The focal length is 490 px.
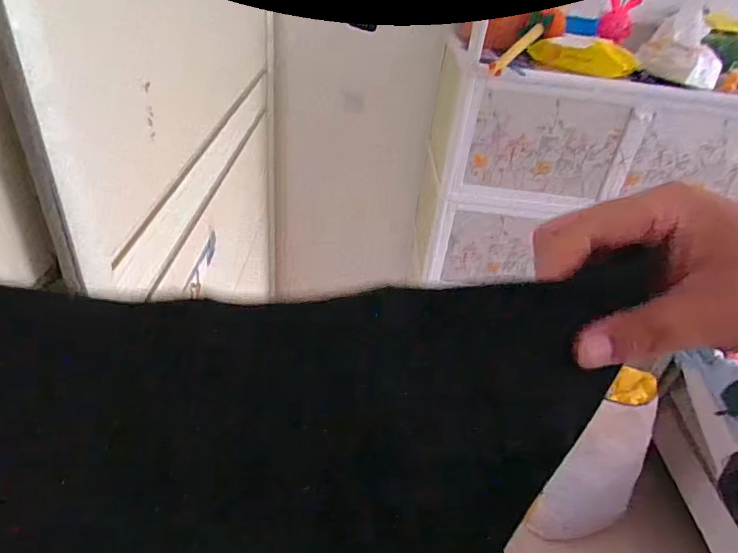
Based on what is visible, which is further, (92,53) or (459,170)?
(459,170)

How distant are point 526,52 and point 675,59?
0.278m

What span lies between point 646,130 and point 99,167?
101.6 cm

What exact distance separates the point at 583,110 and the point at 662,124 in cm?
16.3

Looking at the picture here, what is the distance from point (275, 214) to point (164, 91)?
80.5cm

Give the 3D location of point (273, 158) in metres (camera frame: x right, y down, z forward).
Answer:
(-0.258, -0.319, 1.322)

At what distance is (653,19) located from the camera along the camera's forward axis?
1.127 metres

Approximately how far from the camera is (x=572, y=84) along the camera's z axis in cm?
98.6

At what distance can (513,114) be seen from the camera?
1.029 metres

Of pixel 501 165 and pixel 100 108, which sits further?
pixel 501 165

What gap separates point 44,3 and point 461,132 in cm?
81.5

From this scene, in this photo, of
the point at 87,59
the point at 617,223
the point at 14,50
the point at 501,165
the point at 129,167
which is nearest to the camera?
the point at 617,223

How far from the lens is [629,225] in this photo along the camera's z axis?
0.665ft

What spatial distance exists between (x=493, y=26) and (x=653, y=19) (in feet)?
1.290

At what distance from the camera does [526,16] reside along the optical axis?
1019mm

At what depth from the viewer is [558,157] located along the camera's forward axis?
108.2 cm

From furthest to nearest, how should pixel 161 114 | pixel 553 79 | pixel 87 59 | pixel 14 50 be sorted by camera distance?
pixel 553 79
pixel 161 114
pixel 87 59
pixel 14 50

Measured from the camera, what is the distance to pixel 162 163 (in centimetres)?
62.6

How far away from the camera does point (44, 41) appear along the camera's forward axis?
366 mm

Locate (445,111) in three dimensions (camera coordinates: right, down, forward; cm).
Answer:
(20.3, -43.7, 130.9)

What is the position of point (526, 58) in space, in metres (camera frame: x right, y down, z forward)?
(0.333, -0.464, 1.051)

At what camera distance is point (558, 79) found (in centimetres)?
98.4

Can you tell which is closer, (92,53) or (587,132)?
(92,53)
